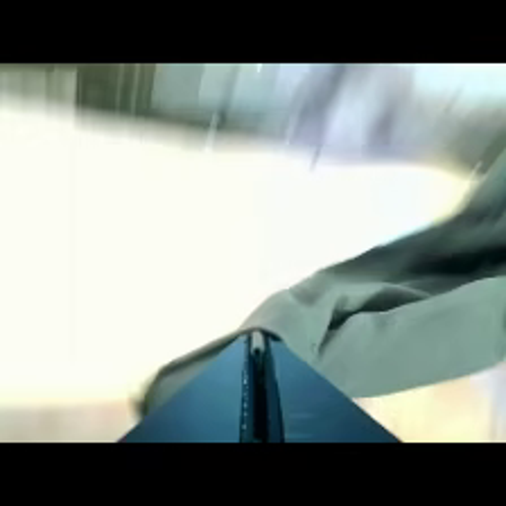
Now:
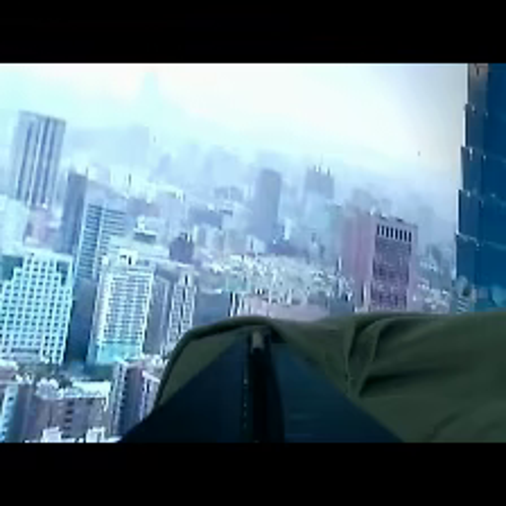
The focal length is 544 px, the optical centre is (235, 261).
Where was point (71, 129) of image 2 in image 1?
out of view
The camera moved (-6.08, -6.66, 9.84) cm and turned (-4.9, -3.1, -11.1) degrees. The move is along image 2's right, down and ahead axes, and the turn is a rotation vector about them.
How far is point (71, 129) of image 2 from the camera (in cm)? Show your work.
Match in image 1: out of view, so can't triangulate
Depth by eye: about 34.7 cm
